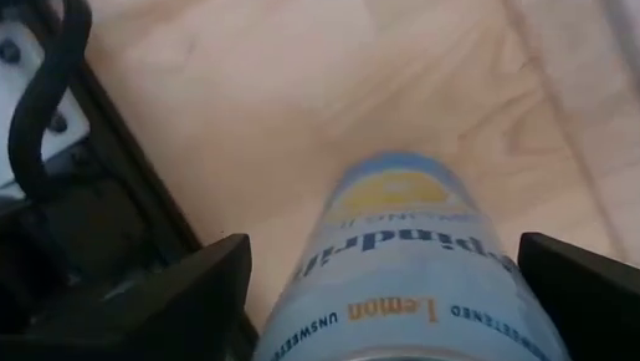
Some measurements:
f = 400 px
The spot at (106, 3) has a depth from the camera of seven inches.
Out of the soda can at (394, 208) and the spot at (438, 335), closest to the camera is the spot at (438, 335).
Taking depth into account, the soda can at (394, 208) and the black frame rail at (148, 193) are five inches apart.
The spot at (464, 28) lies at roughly six inches from the camera.
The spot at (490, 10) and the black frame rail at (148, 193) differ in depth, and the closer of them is the spot at (490, 10).
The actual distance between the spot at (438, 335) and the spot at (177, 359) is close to two inches.
